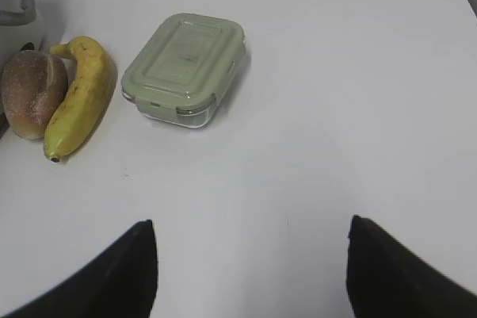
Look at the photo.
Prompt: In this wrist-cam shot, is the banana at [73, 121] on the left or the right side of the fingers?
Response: left

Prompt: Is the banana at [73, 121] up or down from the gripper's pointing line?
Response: down

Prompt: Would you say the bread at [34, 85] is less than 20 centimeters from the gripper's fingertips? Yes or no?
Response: no

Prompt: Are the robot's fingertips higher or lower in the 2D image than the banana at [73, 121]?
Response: lower

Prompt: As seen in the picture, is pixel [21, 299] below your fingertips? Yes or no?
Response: yes

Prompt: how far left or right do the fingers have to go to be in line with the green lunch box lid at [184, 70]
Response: 0.063 meters to the left

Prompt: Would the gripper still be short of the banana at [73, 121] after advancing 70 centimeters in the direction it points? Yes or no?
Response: no

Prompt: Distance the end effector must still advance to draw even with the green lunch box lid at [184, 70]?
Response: 0.308 meters

